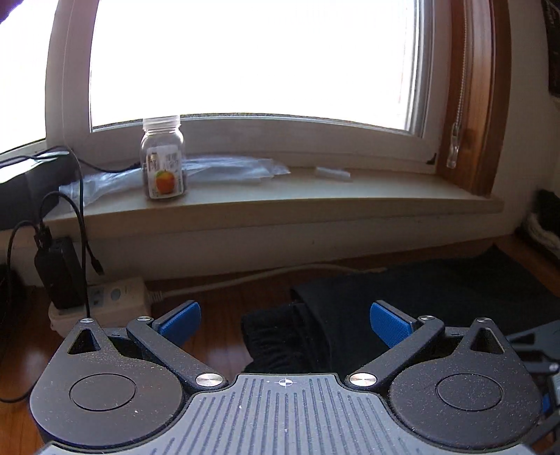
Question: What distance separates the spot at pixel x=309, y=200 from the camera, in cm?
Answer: The camera is 27.4 centimeters from the spot at pixel x=309, y=200.

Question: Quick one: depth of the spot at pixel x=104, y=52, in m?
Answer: Around 0.233 meters.

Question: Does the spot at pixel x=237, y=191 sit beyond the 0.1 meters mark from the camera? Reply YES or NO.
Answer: YES

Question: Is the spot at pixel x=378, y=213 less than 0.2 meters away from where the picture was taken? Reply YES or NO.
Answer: NO

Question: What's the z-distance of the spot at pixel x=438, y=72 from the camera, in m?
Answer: 0.367 meters.

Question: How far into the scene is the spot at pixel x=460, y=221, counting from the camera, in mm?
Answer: Estimated at 444 millimeters.

